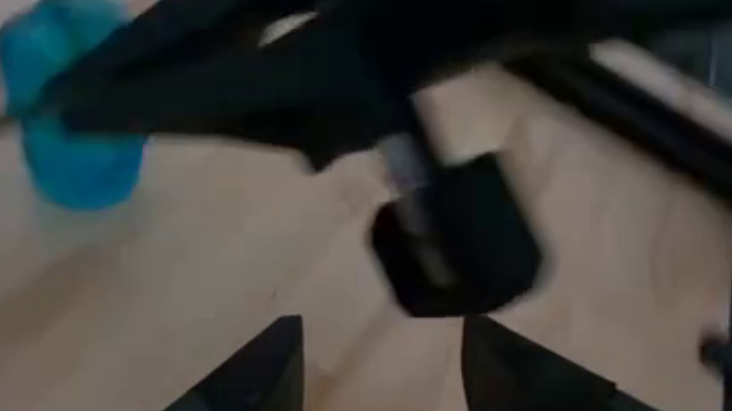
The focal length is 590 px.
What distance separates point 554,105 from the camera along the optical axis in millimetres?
519

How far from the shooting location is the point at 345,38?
0.496 feet

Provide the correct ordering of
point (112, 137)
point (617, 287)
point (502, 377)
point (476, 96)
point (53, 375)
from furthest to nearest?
point (476, 96), point (617, 287), point (53, 375), point (112, 137), point (502, 377)

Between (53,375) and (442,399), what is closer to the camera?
(53,375)

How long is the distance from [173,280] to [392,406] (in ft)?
0.409

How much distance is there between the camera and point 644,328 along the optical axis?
0.372 metres

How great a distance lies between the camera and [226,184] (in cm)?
33.8

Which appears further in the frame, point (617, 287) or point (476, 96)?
point (476, 96)

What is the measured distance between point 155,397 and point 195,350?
2.8 cm

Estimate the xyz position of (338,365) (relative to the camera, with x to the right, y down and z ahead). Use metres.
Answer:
(-0.014, 0.079, 0.284)

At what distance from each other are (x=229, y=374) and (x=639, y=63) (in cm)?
62.8

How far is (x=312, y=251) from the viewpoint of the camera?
327 millimetres

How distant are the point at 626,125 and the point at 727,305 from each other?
17.2cm

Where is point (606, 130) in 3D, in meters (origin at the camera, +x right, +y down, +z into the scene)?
(0.207, -0.064, 0.519)

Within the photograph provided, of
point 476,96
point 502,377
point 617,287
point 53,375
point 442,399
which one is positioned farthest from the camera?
point 476,96

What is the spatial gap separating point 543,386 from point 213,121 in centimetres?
11.3

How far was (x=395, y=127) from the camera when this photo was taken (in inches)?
6.30

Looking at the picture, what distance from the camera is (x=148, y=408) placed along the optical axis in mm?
240

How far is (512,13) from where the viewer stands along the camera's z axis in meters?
0.139

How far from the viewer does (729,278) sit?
1.429 feet

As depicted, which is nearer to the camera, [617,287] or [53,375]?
[53,375]

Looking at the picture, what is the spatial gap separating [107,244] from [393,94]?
193 mm

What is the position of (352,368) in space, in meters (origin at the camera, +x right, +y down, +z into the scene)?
(-0.007, 0.081, 0.286)
